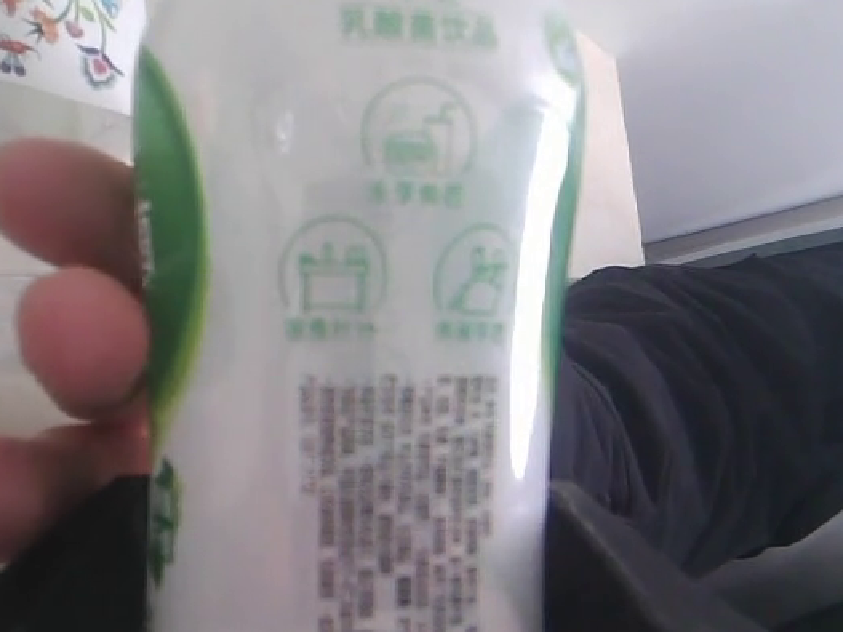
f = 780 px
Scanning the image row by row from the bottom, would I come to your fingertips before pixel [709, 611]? no
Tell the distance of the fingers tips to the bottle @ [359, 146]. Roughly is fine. 0.06 metres
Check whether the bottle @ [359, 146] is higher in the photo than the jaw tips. yes
